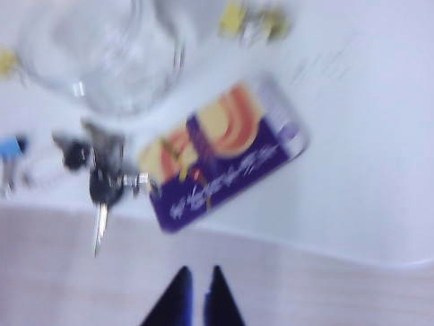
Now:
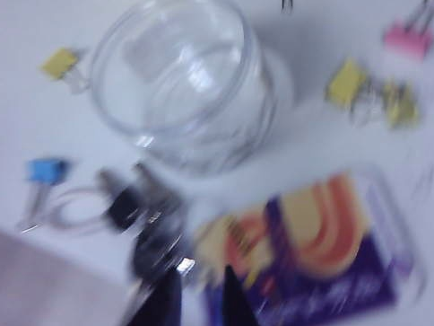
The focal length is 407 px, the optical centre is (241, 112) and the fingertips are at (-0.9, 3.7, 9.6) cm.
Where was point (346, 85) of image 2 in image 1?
[232, 18]
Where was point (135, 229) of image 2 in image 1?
[89, 167]
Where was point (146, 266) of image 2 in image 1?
[101, 191]
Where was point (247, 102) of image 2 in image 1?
[158, 51]
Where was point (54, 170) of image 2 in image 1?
[17, 143]
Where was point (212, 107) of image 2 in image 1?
[119, 47]
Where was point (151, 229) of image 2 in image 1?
[100, 163]
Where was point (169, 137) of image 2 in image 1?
[94, 82]
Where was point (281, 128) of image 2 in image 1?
[191, 65]
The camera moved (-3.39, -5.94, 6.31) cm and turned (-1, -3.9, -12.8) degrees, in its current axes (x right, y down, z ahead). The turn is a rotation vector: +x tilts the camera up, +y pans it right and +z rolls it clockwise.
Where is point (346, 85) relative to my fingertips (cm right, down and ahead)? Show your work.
In image 1: (232, 18)
Lens distortion: small
Corrected for the turn = (232, 18) rotated by (1, 3.9, 12.8) degrees = (282, 14)
Parallax in y = 14 - 85 = -71 px
Pixels from centre = 14 - 112 = -98 px
Depth = (focal length × move down - pixels from centre × move ahead) / parallax = (407 × (-5.94) - (-98) × 6.31) / (-71) = (-2417.58 - (-618.38)) / (-71) = -1799.2 / (-71) = 25.3 cm
Right of the camera = (x - centre x) × depth / focal length = (346 - 241) × 25.3 / 407 = 6.5 cm
Down from the camera = (y - centre y) × depth / focal length = (85 - 112) × 25.3 / 407 = -1.7 cm
Offset = (right, down, depth) - fingertips = (6.5, -1.7, 25.3) - (-0.9, 3.7, 9.6) = (7.4, -5.4, 15.7) cm
If I closed now, would that point be between the fingertips? no
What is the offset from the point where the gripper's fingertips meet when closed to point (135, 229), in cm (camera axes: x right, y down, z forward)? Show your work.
In image 1: (89, 167)
Lens distortion: small
Corrected for the turn = (89, 167) rotated by (1, 3.9, 12.8) degrees = (112, 128)
Parallax in y = 128 - 229 = -101 px
Pixels from centre = 128 - 112 = 16 px
Depth = (focal length × move down - pixels from centre × move ahead) / parallax = (407 × (-5.94) - 16 × 6.31) / (-101) = (-2417.58 - 100.96) / (-101) = -2518.54 / (-101) = 24.9 cm
Right of the camera = (x - centre x) × depth / focal length = (135 - 241) × 24.9 / 407 = -6.5 cm
Down from the camera = (y - centre y) × depth / focal length = (229 - 112) × 24.9 / 407 = 7.2 cm
Offset = (right, down, depth) - fingertips = (-6.5, 7.2, 24.9) - (-0.9, 3.7, 9.6) = (-5.6, 3.5, 15.3) cm
If I closed now, would that point be between the fingertips? no
